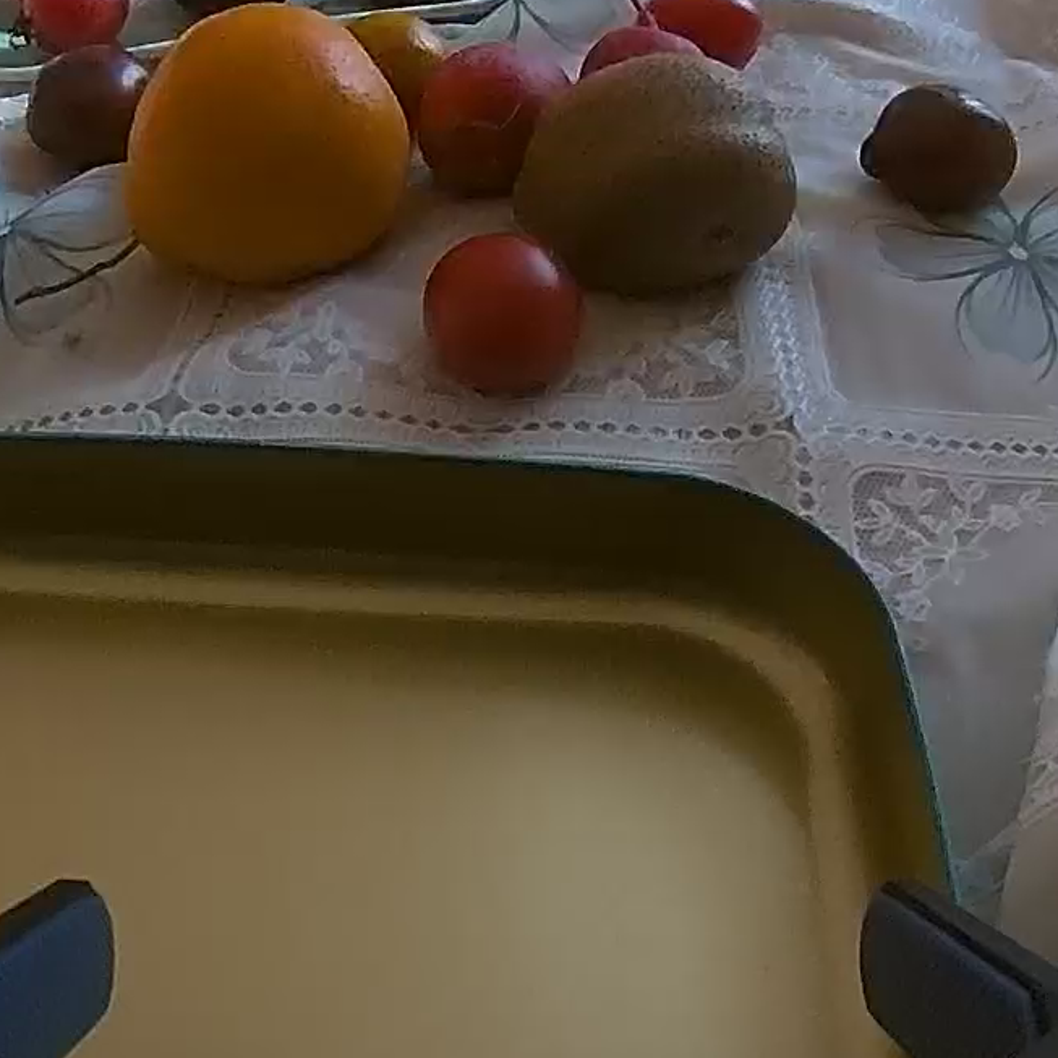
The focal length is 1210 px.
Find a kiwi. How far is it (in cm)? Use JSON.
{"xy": [655, 172], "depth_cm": 24.9}
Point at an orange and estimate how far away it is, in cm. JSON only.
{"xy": [266, 140], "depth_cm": 25.1}
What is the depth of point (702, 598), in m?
0.22
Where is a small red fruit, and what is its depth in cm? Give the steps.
Pixel: (501, 310)
Edges: (503, 232), (503, 397)
Apparent size = 397 - 232 = 165 px
Physical size: about 3.5 cm
Depth = focal length * physical size / apparent size = 1210 * 3.5 / 165 = 25.7 cm
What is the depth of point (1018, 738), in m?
0.21
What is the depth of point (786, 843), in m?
0.20
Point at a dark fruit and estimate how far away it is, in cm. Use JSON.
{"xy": [938, 148], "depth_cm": 27.7}
